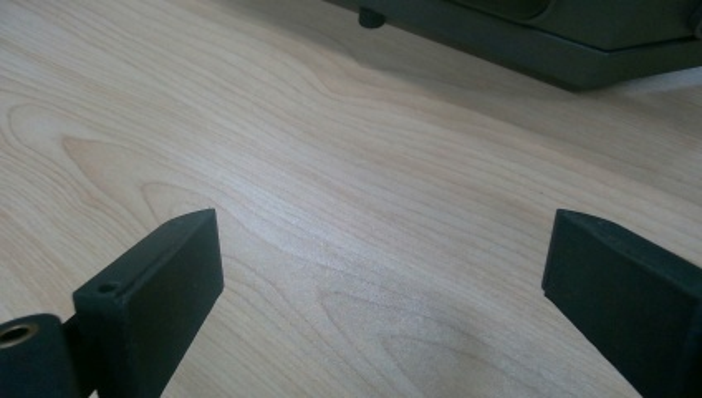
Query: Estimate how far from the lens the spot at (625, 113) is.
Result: 17.1 cm.
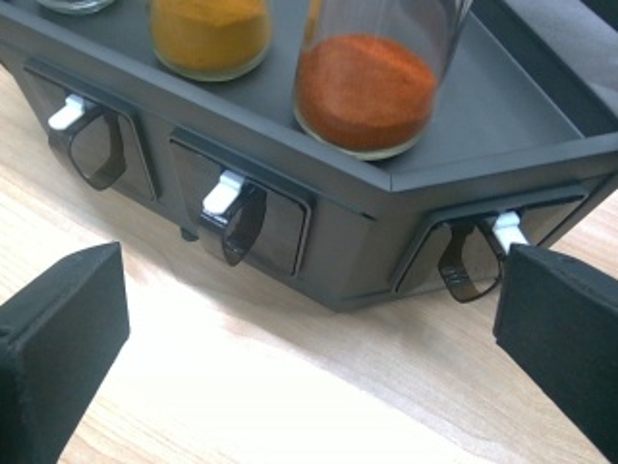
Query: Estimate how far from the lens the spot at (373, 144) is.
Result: 17.6 cm.
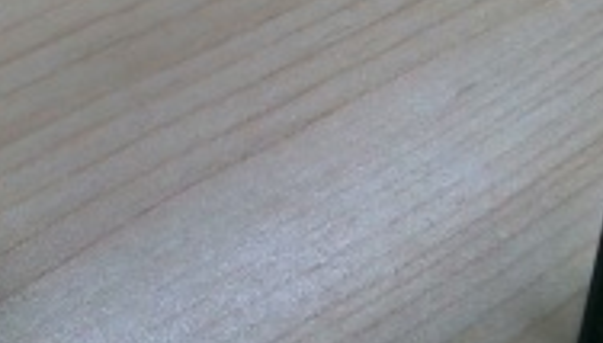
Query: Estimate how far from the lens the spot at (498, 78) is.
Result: 13.3 cm.
